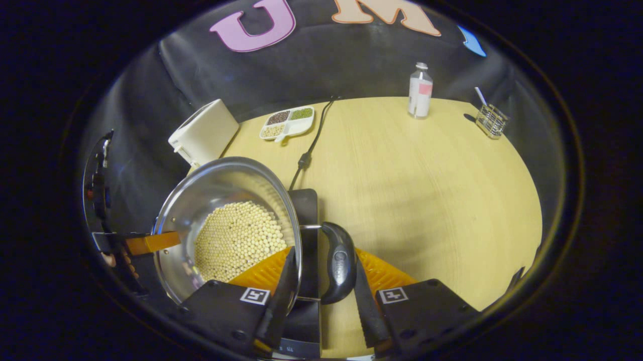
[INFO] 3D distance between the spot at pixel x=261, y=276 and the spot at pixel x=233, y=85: 65 cm
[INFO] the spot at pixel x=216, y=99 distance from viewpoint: 45 cm
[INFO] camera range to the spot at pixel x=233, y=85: 42 cm
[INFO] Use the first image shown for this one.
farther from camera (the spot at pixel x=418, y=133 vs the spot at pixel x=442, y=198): The spot at pixel x=418, y=133
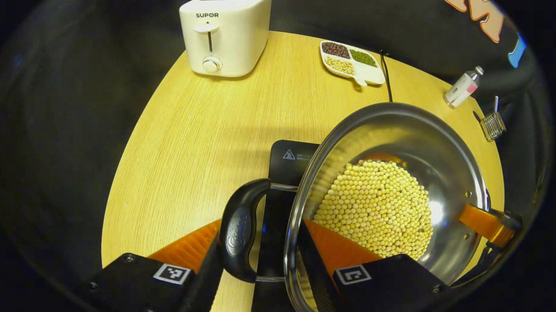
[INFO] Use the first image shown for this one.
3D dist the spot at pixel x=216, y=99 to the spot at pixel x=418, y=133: 71 cm
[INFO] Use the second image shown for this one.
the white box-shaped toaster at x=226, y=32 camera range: 21 cm
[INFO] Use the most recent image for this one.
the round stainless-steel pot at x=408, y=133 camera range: 17 cm
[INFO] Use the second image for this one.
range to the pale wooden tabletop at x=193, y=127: 25 cm
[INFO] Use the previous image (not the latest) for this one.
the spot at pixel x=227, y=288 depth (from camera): 6 cm
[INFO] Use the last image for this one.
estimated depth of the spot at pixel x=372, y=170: 20 cm
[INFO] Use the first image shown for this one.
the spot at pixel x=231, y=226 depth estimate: 20 cm
